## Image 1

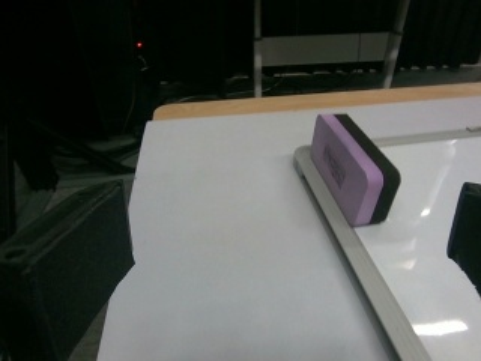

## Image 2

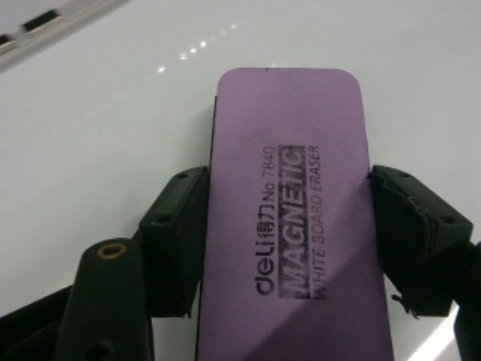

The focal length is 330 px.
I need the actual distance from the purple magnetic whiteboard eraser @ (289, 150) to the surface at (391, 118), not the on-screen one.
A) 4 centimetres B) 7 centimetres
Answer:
B) 7 centimetres
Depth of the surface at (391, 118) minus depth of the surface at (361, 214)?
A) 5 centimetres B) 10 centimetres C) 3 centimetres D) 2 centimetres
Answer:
A) 5 centimetres
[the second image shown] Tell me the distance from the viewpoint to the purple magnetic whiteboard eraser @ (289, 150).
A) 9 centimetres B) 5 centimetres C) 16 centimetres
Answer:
A) 9 centimetres
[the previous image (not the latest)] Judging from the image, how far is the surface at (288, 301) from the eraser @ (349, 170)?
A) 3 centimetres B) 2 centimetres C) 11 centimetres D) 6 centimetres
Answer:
C) 11 centimetres
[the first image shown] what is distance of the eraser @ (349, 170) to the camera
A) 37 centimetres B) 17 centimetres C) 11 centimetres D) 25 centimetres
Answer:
D) 25 centimetres
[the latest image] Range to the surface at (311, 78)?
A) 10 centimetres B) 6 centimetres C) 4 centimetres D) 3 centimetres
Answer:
A) 10 centimetres
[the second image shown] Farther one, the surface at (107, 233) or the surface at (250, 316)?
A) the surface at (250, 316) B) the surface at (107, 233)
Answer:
B) the surface at (107, 233)
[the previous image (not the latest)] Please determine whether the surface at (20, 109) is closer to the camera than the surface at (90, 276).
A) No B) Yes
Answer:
A) No
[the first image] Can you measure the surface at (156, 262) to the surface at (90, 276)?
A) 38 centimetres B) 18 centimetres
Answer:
B) 18 centimetres
